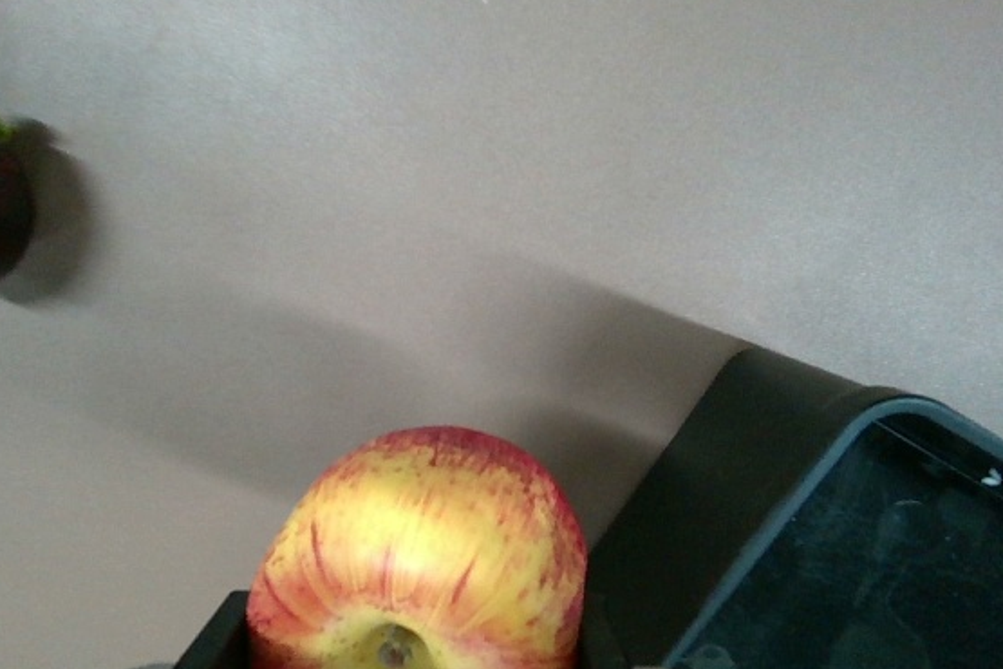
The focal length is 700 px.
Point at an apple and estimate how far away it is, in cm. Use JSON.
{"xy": [418, 612], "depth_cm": 12.4}
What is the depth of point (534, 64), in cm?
22.5
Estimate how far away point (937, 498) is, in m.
0.249
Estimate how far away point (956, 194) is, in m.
0.224
